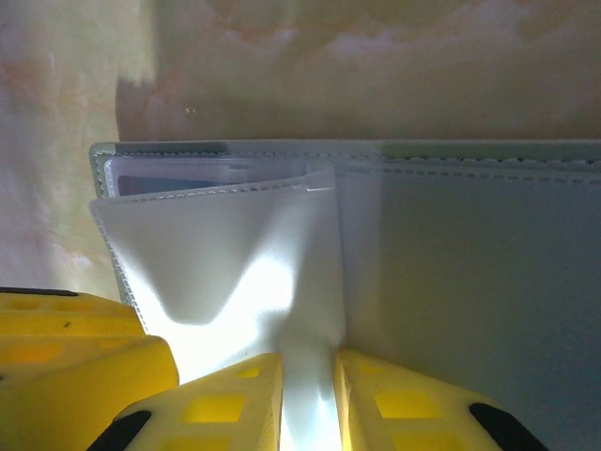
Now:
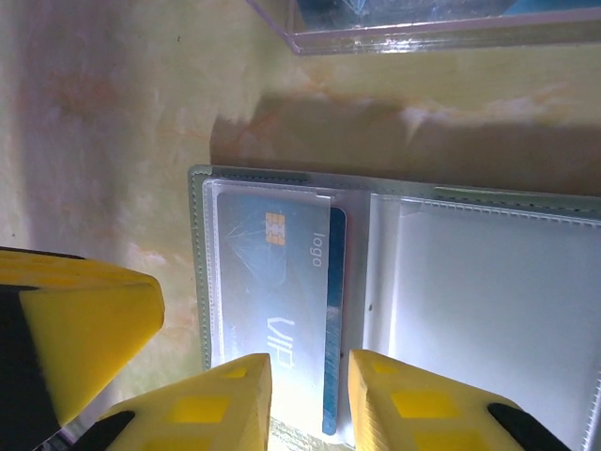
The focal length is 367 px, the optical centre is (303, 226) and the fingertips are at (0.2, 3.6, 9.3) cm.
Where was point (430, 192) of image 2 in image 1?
[377, 152]
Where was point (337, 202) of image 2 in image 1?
[260, 176]
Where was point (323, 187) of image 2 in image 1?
[244, 158]
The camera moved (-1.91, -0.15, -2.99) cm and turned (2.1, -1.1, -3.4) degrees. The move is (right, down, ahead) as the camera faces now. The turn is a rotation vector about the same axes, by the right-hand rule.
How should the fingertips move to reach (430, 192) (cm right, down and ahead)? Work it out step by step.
In image 1: (377, 152)
Lens distortion: small
Without the rotation = (377, 152) rotated by (-2.1, 1.1, 3.4) degrees = (388, 170)
Disparity in x = 388 − 430 = -42 px
Pixels from centre = 388 − 303 = 85 px
Depth = (focal length × move right − pixels from centre × move ahead) / disparity = (367 × (-1.91) − 85 × (-2.99)) / (-42) = (-700.97 − (-254.15)) / (-42) = -446.82 / (-42) = 10.6 cm
Right of the camera = (x − centre x) × depth / focal length = (430 − 303) × 10.6 / 367 = 3.7 cm
Down from the camera = (y − centre y) × depth / focal length = (192 − 226) × 10.6 / 367 = -1.0 cm
From the fingertips = (right, down, depth) − fingertips = (3.7, -1.0, 10.6) − (0.2, 3.6, 9.3) = (3.5, -4.6, 1.3) cm
Between the fingers? no
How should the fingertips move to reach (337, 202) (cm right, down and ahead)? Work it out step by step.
In image 1: (260, 176)
Lens distortion: small
Without the rotation = (260, 176) rotated by (-2.1, 1.1, 3.4) degrees = (270, 187)
Disparity in x = 270 − 337 = -67 px
Pixels from centre = 270 − 303 = -33 px
Depth = (focal length × move right − pixels from centre × move ahead) / disparity = (367 × (-1.91) − (-33) × (-2.99)) / (-67) = (-700.97 − 98.67) / (-67) = -799.64 / (-67) = 11.9 cm
Right of the camera = (x − centre x) × depth / focal length = (337 − 303) × 11.9 / 367 = 1.1 cm
Down from the camera = (y − centre y) × depth / focal length = (202 − 226) × 11.9 / 367 = -0.8 cm
From the fingertips = (right, down, depth) − fingertips = (1.1, -0.8, 11.9) − (0.2, 3.6, 9.3) = (0.9, -4.4, 2.6) cm
Between the fingers? no
